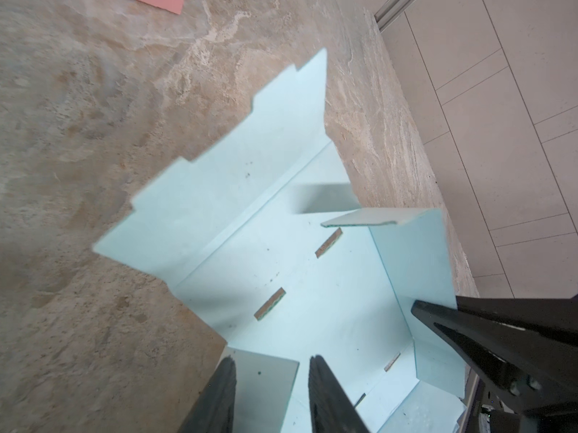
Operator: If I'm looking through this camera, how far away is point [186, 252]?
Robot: The depth is 9.5 centimetres.
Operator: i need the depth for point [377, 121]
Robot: Estimated at 45.9 centimetres.
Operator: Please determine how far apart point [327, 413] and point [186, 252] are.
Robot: Roughly 7.1 centimetres in a straight line.
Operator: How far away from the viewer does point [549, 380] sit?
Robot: About 12.0 centimetres from the camera.
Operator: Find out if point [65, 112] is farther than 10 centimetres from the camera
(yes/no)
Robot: yes
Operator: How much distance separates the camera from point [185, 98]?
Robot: 19.9 centimetres or so.
